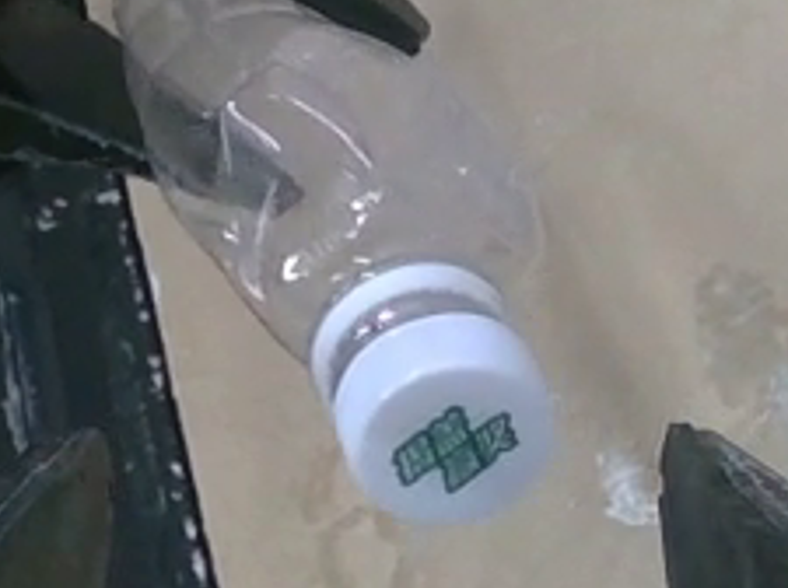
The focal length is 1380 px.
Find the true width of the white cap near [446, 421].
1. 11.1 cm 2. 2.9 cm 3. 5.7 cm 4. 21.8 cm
2. 2.9 cm
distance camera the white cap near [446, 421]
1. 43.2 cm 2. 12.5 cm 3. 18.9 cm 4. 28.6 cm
3. 18.9 cm
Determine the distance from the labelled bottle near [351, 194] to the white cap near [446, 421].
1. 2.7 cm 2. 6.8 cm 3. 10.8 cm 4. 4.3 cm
4. 4.3 cm
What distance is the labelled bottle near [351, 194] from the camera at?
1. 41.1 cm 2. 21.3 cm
2. 21.3 cm
